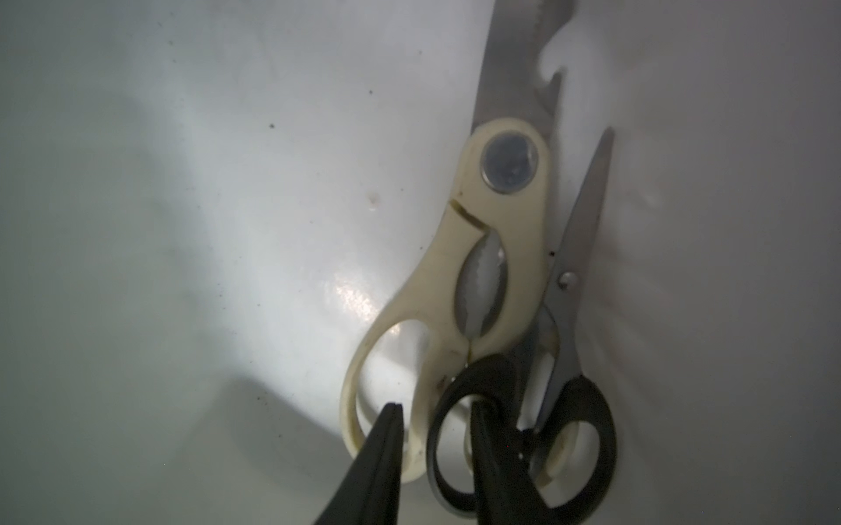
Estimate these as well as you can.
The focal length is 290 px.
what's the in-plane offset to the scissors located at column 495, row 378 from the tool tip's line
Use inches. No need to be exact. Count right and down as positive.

[1, -1]

